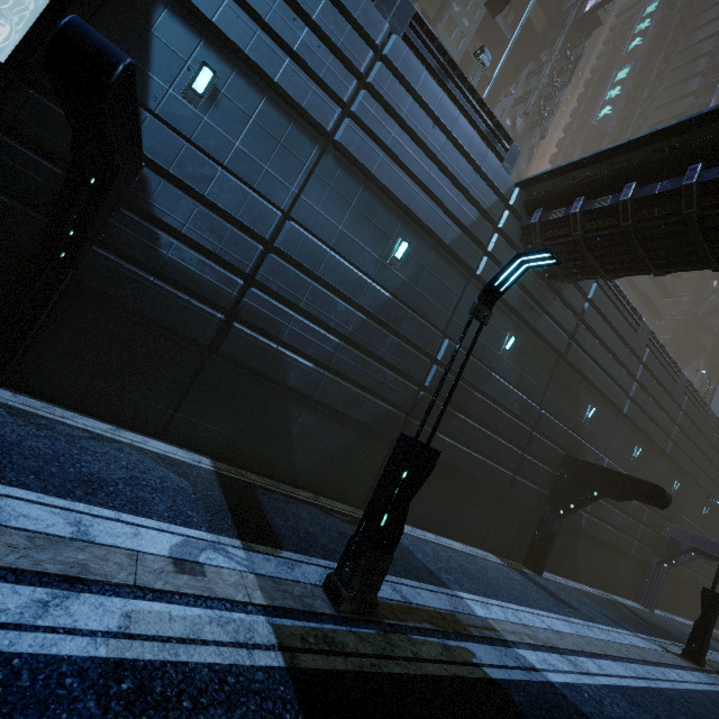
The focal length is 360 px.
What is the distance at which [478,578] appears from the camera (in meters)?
9.67

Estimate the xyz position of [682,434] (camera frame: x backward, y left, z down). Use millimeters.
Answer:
(-21156, -19008, 4397)

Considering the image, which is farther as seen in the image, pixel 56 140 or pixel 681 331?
pixel 681 331

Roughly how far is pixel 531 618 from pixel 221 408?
29.2 feet

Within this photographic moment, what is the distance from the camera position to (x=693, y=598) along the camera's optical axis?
1006 inches

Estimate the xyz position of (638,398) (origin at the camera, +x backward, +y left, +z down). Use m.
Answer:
(-18.09, -14.05, 1.95)

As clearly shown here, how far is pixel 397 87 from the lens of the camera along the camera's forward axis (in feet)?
31.9

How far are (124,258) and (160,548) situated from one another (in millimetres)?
5819

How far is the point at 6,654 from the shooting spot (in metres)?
2.38

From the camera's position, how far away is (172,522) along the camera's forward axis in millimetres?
4941

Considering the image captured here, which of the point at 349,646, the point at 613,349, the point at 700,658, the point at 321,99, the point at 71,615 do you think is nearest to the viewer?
the point at 71,615

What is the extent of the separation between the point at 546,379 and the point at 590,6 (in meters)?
34.2

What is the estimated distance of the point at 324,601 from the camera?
483 cm

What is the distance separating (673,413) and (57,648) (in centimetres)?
2662

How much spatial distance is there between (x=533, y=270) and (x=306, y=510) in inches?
454

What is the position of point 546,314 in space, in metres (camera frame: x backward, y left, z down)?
(-13.99, -7.28, -1.77)

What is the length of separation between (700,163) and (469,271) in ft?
19.0

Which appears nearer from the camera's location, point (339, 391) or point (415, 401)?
point (339, 391)

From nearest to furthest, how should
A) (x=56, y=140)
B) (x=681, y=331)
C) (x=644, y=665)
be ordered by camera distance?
(x=56, y=140) → (x=644, y=665) → (x=681, y=331)

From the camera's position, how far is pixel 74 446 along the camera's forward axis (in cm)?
573

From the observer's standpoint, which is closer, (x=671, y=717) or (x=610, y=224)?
(x=671, y=717)

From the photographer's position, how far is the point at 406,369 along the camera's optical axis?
10844mm

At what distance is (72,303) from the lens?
7020mm
